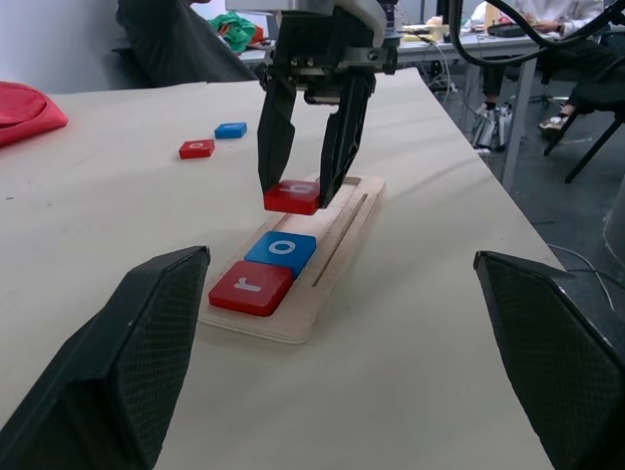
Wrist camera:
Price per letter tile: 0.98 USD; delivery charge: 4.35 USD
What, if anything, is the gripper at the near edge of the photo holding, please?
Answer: Nothing; its jaws are empty.
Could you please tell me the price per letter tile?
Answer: The price per letter tile is 0.98 USD.
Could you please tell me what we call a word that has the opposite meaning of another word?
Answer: A word with the opposite meaning of another is called an antonym.
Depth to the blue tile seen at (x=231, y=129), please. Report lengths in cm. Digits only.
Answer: 45.7
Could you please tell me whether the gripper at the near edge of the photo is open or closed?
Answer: The gripper is open, with its two dark jaws wide apart.
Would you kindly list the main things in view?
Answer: There are red and blue letter tiles, a pale wooden tray, a light tabletop, dark gripper jaws, another robotic gripper, a red item at the left, and people, a chair and cables in the background.
